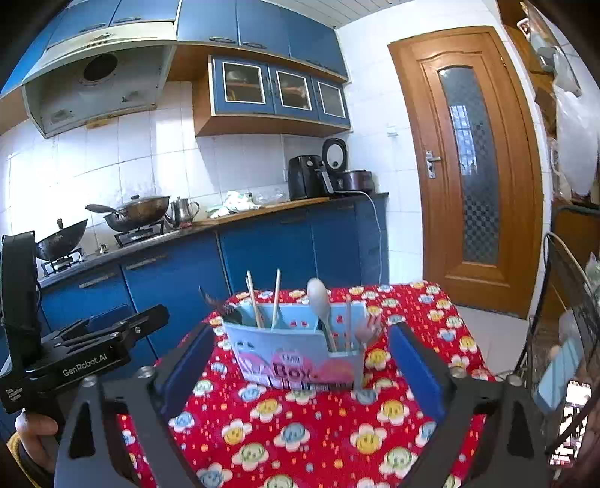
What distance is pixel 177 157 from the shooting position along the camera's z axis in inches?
42.54

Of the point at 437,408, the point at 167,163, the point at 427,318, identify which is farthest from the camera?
the point at 167,163

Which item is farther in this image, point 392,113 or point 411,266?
point 411,266

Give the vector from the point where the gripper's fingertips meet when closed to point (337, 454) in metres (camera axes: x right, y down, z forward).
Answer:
(0.038, 0.171, 0.051)

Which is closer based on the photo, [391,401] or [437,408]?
[437,408]

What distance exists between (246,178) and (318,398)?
138.0cm

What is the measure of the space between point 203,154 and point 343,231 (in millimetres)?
953

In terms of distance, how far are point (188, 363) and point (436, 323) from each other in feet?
1.395

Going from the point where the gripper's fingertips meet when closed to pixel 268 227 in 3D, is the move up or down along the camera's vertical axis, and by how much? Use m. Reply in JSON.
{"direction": "up", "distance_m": 0.177}

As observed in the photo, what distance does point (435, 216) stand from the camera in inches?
51.27

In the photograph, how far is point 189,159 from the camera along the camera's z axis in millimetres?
1128

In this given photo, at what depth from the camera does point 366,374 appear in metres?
0.318

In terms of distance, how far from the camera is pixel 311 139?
1671mm

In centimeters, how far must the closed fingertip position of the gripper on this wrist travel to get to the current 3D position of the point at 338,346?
22.3

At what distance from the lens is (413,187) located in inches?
54.28

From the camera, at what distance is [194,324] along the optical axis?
78.5 centimetres

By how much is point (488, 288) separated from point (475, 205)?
21.02 inches

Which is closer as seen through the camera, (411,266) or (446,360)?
(446,360)

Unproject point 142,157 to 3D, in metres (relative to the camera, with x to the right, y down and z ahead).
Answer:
(-0.863, -0.562, 0.943)

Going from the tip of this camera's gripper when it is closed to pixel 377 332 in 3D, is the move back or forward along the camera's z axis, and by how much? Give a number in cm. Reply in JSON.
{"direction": "forward", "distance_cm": 10.2}

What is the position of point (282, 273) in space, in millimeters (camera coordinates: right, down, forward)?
(-84, 56, 1035)

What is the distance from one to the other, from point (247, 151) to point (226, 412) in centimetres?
146.2

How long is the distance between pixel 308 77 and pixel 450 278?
1.686m

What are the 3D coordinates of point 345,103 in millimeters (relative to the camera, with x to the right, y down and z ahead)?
(355, -1239, 1484)

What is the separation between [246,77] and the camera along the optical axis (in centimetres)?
95.2

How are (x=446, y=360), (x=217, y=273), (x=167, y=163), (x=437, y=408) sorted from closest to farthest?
(x=437, y=408), (x=446, y=360), (x=217, y=273), (x=167, y=163)

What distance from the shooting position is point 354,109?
1.475 meters
